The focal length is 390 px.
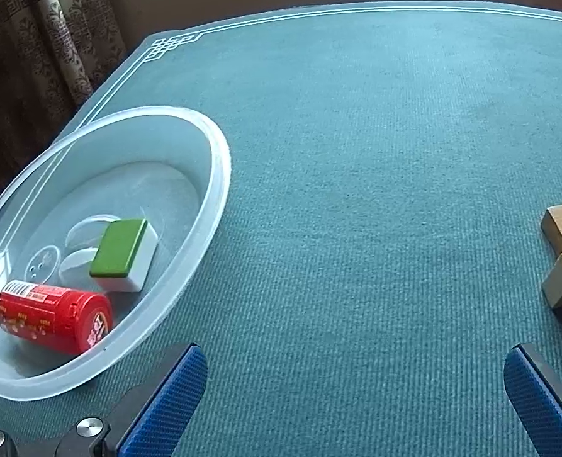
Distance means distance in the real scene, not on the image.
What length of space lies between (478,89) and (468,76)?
0.074 ft

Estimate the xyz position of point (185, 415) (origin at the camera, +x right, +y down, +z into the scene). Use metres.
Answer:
(-0.029, 0.053, 0.100)

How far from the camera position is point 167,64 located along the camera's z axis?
0.43m

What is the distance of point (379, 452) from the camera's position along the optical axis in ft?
0.42

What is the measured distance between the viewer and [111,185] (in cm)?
28.4

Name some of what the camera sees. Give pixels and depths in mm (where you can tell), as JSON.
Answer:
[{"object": "clear plastic bowl", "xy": [202, 243]}, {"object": "green-topped tile", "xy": [121, 253], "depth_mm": 203}, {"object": "red can", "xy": [54, 316], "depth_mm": 172}]

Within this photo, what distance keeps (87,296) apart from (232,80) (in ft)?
0.82

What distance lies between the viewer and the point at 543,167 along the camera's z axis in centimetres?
19.9

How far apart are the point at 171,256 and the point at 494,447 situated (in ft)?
0.63

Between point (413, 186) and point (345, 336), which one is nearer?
point (345, 336)

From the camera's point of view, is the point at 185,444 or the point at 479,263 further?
the point at 479,263

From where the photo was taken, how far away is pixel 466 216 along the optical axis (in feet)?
0.62

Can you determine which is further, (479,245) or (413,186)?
(413,186)

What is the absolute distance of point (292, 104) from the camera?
297 mm

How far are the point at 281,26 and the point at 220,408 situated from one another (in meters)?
0.42

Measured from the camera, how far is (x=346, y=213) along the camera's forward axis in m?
0.21

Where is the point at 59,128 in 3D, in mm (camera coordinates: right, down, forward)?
(-527, -228, 775)

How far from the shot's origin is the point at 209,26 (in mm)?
494
